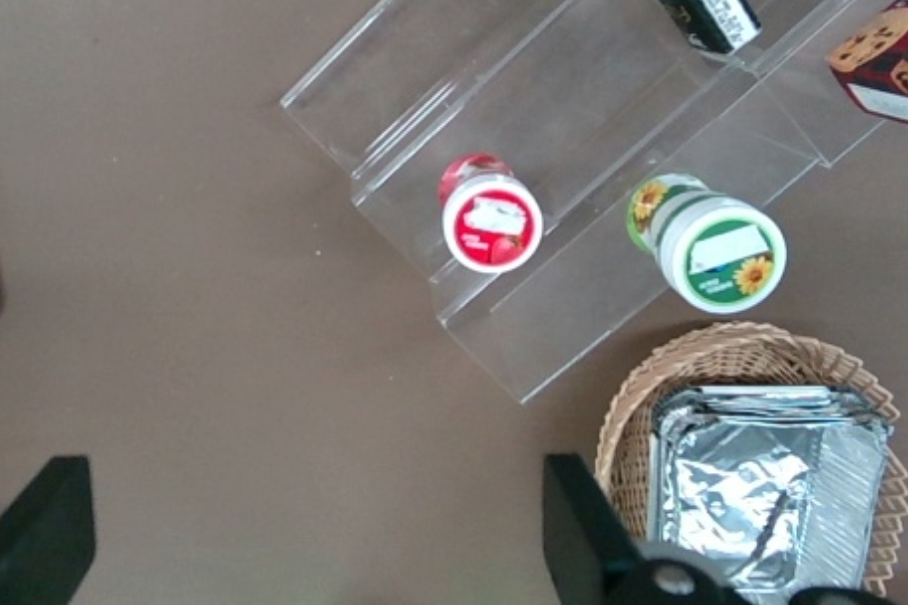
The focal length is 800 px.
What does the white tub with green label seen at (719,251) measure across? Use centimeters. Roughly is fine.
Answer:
5
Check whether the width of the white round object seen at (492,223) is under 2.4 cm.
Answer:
nope
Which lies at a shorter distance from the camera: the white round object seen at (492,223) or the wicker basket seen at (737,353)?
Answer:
white round object
